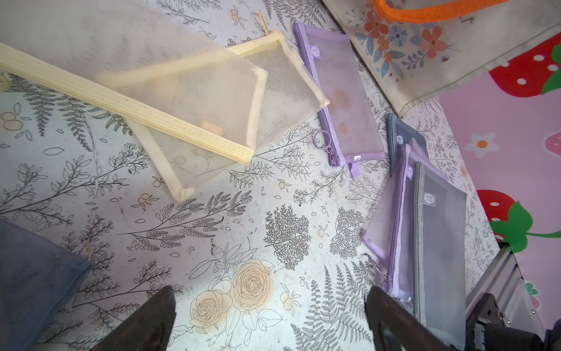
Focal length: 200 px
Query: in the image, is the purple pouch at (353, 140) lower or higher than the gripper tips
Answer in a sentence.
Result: The purple pouch at (353, 140) is higher in the image.
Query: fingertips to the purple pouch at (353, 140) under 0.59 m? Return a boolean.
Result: True
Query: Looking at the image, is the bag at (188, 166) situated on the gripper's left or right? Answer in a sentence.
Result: To grasp the bag at (188, 166), the jaws have to slide left.
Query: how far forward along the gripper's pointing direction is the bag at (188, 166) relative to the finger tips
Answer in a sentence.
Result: Along the gripper's pointing direction, the bag at (188, 166) lies ahead of the fingertips by 10.6 cm.
